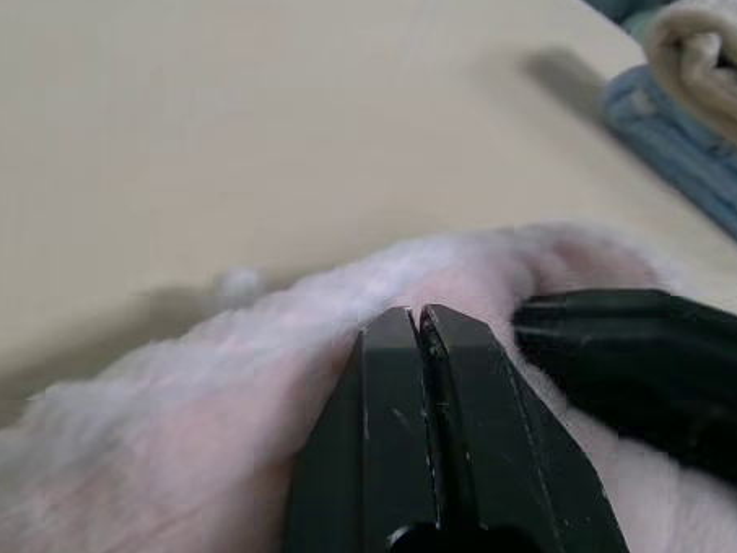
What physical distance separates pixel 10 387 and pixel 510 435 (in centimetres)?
6.7

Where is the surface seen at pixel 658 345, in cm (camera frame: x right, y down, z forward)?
(5.2, 1.2, 11.5)

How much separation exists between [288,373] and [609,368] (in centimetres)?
6.3

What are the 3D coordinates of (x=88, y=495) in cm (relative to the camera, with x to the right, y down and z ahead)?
(-2.8, 2.2, 6.4)

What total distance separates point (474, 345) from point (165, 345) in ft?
0.14

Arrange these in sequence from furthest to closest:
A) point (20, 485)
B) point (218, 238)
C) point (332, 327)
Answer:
point (218, 238), point (332, 327), point (20, 485)

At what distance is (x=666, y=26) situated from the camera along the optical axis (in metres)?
0.33

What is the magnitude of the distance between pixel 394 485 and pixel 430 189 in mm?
147

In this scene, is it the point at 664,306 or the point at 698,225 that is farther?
the point at 698,225

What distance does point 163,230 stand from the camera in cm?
12.8

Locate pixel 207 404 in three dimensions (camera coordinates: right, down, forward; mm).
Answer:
(-19, 15, 75)

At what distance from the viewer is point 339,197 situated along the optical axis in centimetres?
17.0

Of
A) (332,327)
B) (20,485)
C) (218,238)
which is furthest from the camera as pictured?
(218,238)

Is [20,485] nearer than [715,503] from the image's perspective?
Yes

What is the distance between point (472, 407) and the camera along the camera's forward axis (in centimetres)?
7.0

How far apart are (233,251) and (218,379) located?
2.22 inches

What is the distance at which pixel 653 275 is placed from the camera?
145mm

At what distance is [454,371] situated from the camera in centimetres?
7.6

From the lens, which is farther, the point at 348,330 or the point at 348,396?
the point at 348,330

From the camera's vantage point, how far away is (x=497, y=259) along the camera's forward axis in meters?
0.14

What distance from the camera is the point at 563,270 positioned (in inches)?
5.52

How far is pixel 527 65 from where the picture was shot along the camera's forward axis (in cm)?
36.9

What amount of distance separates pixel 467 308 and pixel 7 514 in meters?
0.08
